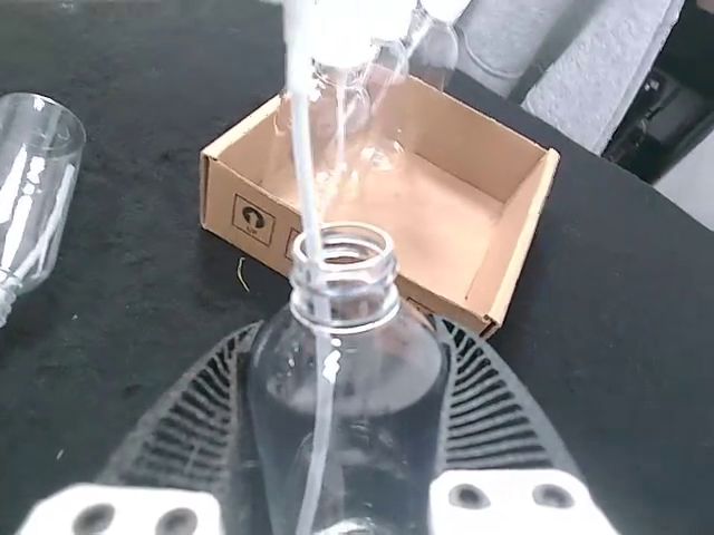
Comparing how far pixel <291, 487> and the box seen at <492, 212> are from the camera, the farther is the box seen at <492, 212>.
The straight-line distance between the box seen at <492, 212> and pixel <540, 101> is 28.8 centimetres.
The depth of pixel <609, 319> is 31.7 centimetres.
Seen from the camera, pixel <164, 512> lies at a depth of 8.1 centimetres.
